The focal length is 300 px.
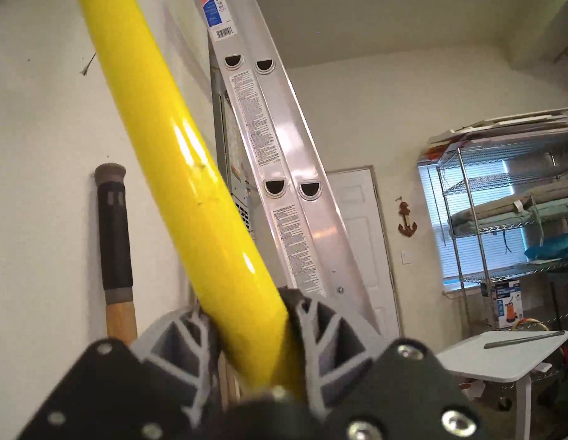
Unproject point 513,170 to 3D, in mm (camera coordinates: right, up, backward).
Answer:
(2212, 463, -2728)

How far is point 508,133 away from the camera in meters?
2.23

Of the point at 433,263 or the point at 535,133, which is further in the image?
the point at 433,263

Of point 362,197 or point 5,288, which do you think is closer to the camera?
point 5,288

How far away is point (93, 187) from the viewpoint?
376 millimetres

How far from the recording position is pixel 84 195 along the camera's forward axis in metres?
0.36

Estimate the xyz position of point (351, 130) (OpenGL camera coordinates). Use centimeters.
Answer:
(71.1, 91.5, -308.6)

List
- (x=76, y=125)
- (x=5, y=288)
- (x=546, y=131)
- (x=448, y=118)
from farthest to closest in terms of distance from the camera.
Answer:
(x=448, y=118), (x=546, y=131), (x=76, y=125), (x=5, y=288)

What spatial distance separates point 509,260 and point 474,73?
197.3 cm

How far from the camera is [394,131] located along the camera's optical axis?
3040 mm

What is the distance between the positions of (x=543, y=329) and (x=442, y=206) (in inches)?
62.64

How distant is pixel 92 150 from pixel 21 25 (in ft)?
0.59

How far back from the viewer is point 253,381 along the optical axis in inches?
3.85

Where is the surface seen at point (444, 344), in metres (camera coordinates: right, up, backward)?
(1.491, -1.146, -2.718)

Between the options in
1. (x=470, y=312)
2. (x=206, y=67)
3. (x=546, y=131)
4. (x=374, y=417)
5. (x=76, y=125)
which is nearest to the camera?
(x=374, y=417)

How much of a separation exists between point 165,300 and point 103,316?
0.18m

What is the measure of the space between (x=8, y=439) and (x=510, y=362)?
1504mm

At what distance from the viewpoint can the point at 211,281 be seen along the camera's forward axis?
10.1 centimetres

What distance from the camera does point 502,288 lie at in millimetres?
2236

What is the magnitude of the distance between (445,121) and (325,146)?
4.094 ft

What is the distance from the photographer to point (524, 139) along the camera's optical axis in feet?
7.42

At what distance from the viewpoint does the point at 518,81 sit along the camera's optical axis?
2944 millimetres
